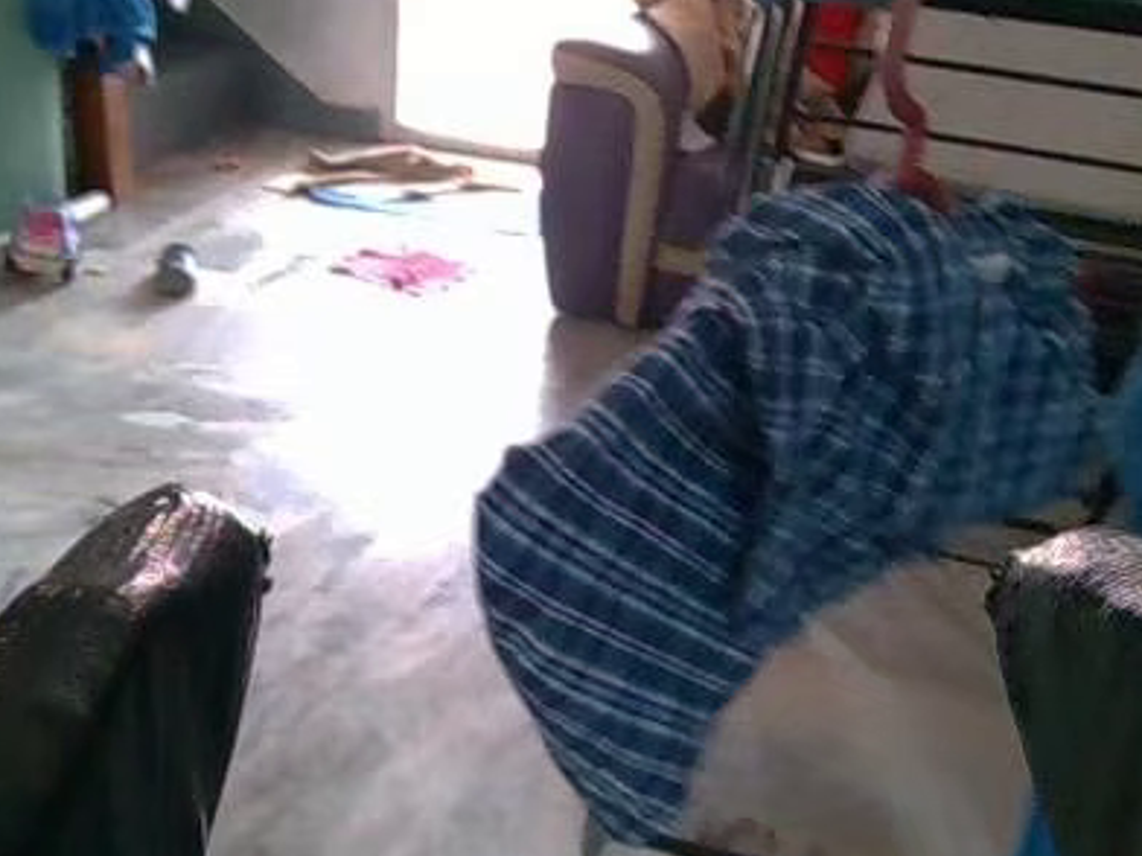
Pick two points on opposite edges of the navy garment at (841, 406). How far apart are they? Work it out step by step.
Real span ≈ 32.9 cm
Edges: (516, 684), (1048, 231)
Span in pixels = √((1048 − 516)² + (684 − 231)²) = 699 px
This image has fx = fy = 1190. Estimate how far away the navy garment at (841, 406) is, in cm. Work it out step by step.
Distance = focal length × real span / span in pixels = 1190 × 32.9 / 699 = 56.0 cm
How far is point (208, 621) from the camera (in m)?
0.084
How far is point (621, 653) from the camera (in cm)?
54.3
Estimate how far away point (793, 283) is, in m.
0.504
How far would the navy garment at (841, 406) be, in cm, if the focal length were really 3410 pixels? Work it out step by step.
Distance = focal length × real span / span in pixels = 3410 × 32.9 / 699 = 160.5 cm
